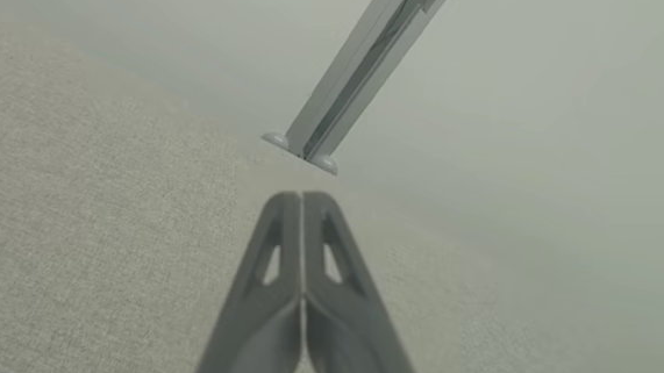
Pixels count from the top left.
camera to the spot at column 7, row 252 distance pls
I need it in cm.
23.3 centimeters
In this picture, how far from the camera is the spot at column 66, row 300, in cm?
23.1 centimeters
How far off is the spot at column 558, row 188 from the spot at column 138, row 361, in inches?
28.6 inches
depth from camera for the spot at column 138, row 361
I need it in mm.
229 millimeters
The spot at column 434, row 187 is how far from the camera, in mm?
826 millimeters
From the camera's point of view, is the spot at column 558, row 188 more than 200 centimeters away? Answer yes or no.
no
